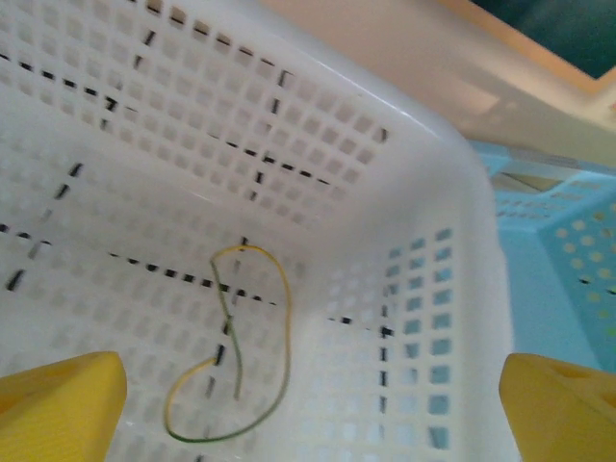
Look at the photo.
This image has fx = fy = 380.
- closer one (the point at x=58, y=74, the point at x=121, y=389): The point at x=121, y=389.
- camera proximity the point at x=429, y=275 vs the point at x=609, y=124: The point at x=429, y=275.
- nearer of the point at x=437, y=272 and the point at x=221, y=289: The point at x=437, y=272.
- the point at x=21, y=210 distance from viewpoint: 181 mm.
